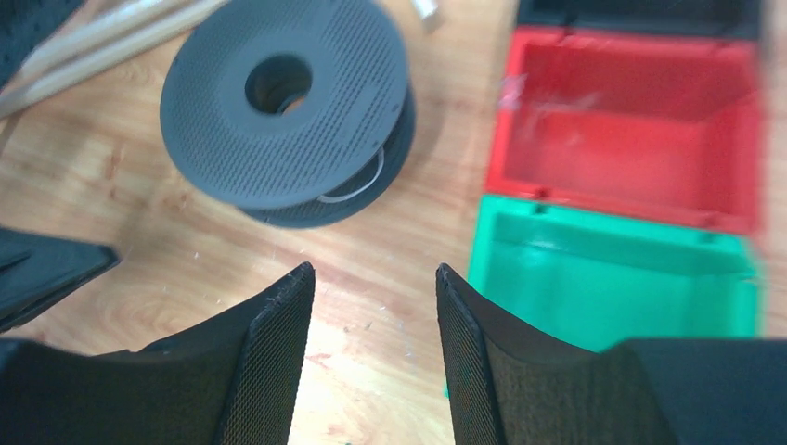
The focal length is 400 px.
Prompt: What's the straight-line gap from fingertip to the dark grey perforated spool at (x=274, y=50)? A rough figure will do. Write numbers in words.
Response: Twenty-four centimetres.

